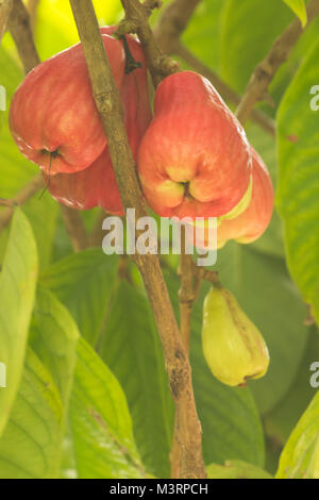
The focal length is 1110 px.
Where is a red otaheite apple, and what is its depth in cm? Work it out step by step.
Location: (101, 169)
Edges: (80, 207), (139, 44)
Size in pixels = √((139 - 80)² + (207 - 44)²) = 173 px
True size ≈ 7.6 cm
Distance = focal length × true size / size in pixels = 1110 × 7.6 / 173 = 48.8 cm
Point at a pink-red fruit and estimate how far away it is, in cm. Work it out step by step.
Location: (192, 151)
Edges: (185, 71), (199, 216)
Size in pixels = √((199 - 185)² + (216 - 71)²) = 146 px
True size ≈ 5.9 cm
Distance = focal length × true size / size in pixels = 1110 × 5.9 / 146 = 44.9 cm
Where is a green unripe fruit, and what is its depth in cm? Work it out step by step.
Location: (232, 340)
Edges: (212, 288), (245, 384)
Size in pixels = √((245 - 212)² + (384 - 288)²) = 102 px
True size ≈ 4.5 cm
Distance = focal length × true size / size in pixels = 1110 × 4.5 / 102 = 49.0 cm
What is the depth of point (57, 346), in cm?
45.9
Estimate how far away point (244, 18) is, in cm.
72.4
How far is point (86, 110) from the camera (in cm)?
45.3
